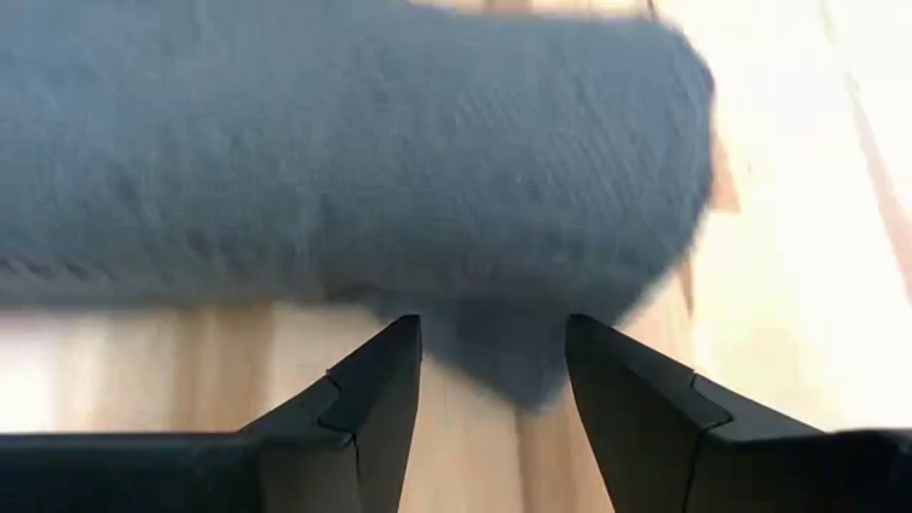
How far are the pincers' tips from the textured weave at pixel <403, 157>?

Around 4.9 centimeters to the textured weave at pixel <403, 157>.

